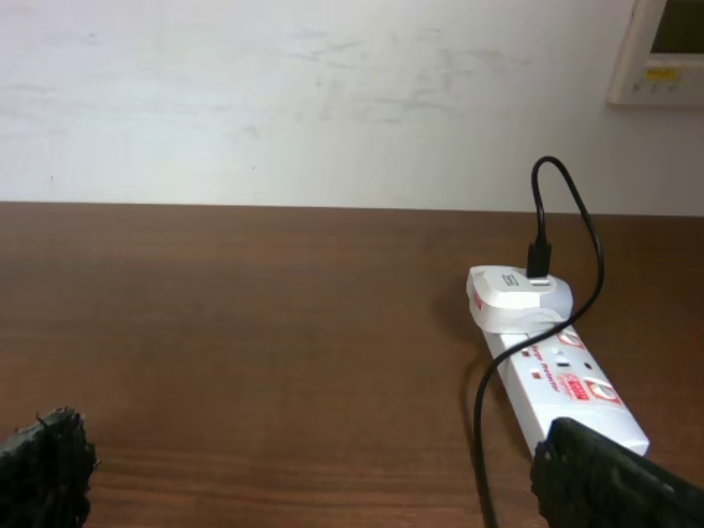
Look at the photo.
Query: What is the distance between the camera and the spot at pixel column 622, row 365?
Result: 15.0 inches
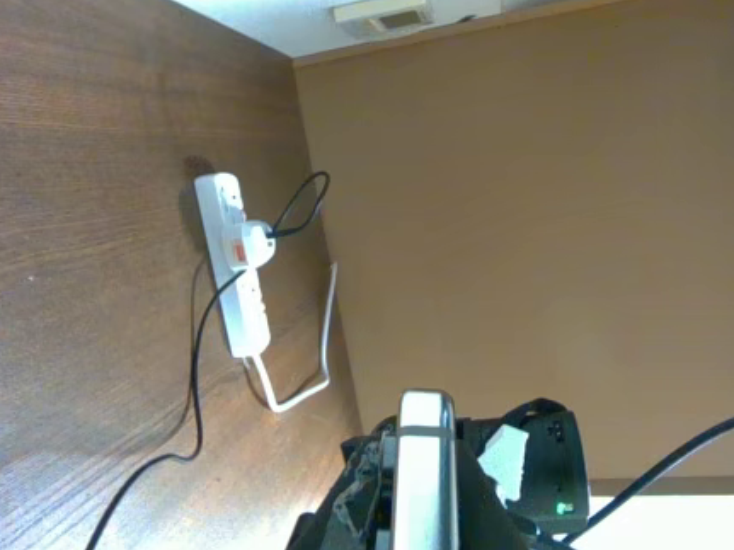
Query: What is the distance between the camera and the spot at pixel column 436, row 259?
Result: 38.3 inches
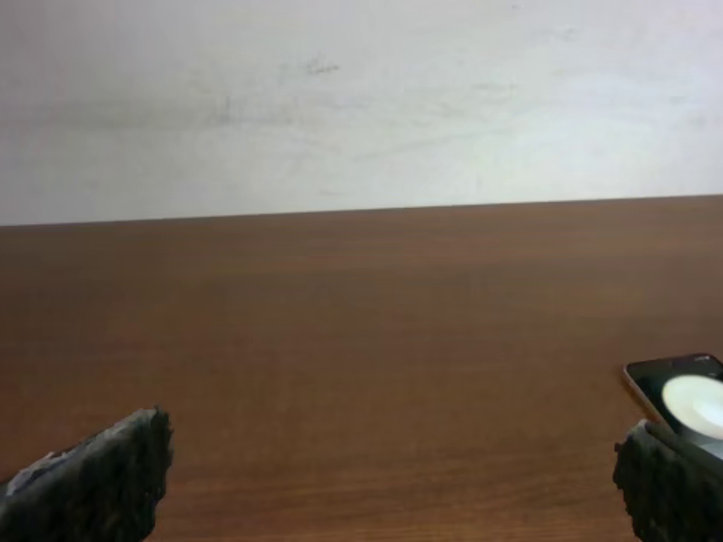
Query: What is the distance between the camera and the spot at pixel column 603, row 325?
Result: 15.2 inches
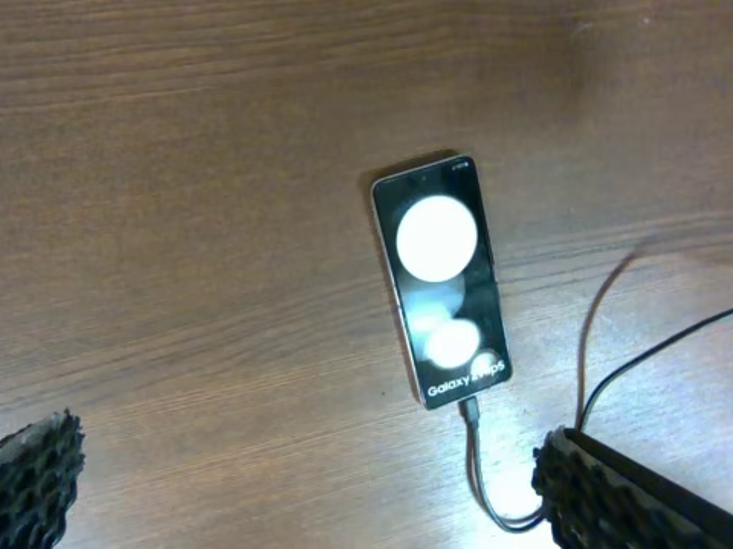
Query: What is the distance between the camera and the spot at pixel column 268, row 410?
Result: 12.6 inches
